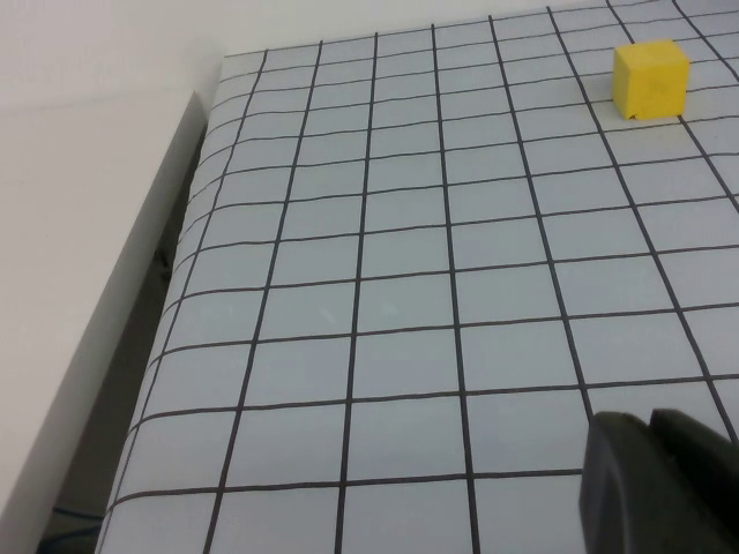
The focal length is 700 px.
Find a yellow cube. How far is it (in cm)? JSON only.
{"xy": [649, 79], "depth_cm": 42.7}
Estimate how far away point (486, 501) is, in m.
0.257
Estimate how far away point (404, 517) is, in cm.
25.6
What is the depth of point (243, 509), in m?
0.268
